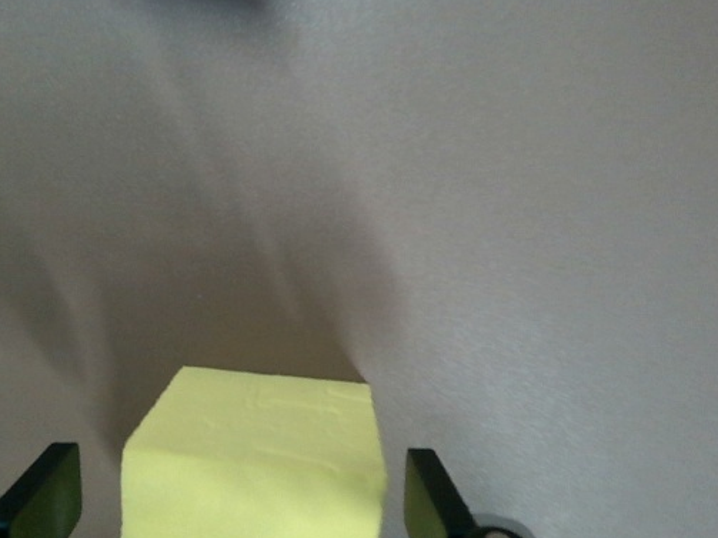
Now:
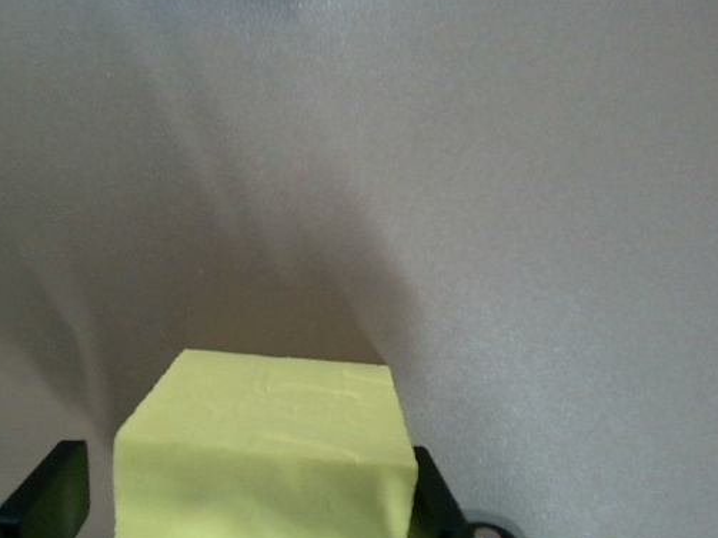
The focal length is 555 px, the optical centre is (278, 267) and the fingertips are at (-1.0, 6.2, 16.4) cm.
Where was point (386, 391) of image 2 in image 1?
[364, 408]
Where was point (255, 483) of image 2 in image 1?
[246, 491]
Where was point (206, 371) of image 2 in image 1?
[203, 388]
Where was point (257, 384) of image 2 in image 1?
[249, 400]
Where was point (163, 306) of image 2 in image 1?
[165, 324]
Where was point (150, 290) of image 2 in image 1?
[154, 309]
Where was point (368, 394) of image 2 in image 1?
[349, 411]
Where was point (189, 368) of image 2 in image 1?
[187, 385]
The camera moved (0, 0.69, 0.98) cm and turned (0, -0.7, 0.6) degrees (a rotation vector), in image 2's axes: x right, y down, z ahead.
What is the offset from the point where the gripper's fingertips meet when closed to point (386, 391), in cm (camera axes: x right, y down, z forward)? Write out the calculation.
In image 1: (364, 408)
Lens distortion: small
With the camera's turn undone = (364, 408) rotated by (0, 0.7, -0.6) degrees = (372, 407)
Parallax in y = 407 − 391 = 16 px
Pixels from centre = 407 − 267 = 140 px
Depth = (focal length × move down − pixels from centre × move ahead) ÷ parallax = (555 × 0.69 − 140 × 0.98) ÷ 16 = (382.95 − 137.2) ÷ 16 = 245.75 ÷ 16 = 15.4 cm
Right of the camera = (x − centre x) × depth ÷ focal length = (386 − 278) × 15.4 ÷ 555 = 3.0 cm
Down from the camera = (y − centre y) × depth ÷ focal length = (391 − 267) × 15.4 ÷ 555 = 3.4 cm
From the fingertips = (right, down, depth) − fingertips = (3.0, 3.4, 15.4) − (-1.0, 6.2, 16.4) = (4.0, -2.8, -1.0) cm
Between the fingers? no
